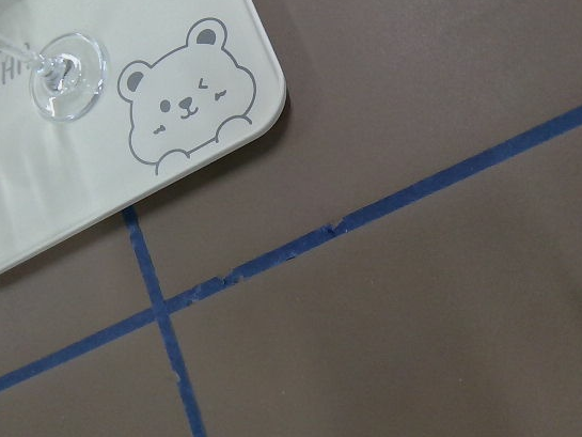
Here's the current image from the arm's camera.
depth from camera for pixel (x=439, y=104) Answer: 29.2 centimeters.
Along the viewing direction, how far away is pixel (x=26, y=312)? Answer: 37.3 centimeters.
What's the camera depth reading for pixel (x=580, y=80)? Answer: 26.8 centimeters.
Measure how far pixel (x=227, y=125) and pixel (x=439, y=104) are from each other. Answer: 13.8 centimeters.
